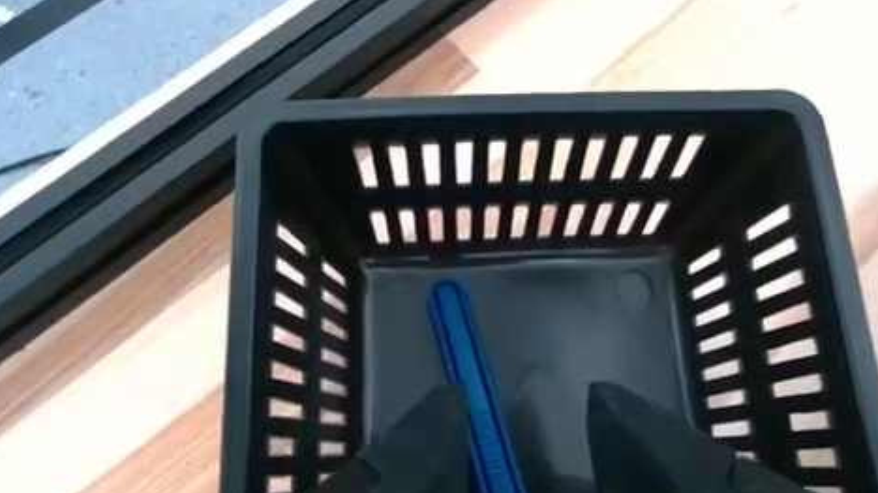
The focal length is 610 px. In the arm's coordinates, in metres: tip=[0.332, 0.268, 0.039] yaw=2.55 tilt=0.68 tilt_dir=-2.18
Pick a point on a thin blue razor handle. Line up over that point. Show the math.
Thin blue razor handle: pixel (483, 415)
Spot straight below the gripper: (518, 436)
Offset right in the image ≈ -0.009 m
Offset up in the image ≈ 0.004 m
Image right, in the arm's axes = (cos(yaw), sin(yaw)) = (cos(2.55), sin(2.55)) = (-0.830, 0.558)
Image up, in the arm's axes = (-sin(yaw), cos(yaw)) = (-0.558, -0.830)
Move = offset right × image right + offset up × image up = -0.009 × (-0.830, 0.558) + 0.004 × (-0.558, -0.830) = (0.005, -0.008) m
Goal = tip + move = (0.332, 0.268) + (0.005, -0.008) = (0.337, 0.260) m
Distance to move = √(0.005² + (-0.008)²) = 0.009 m
Lined up before moving (within 0.02 m)? 0.009 < 0.02, so yes
